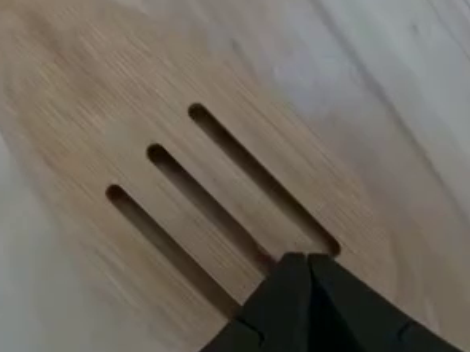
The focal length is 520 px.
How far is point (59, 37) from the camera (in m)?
0.11
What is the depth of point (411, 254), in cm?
11.7
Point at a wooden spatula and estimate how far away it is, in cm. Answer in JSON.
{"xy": [191, 183], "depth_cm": 11.7}
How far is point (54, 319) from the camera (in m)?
0.11
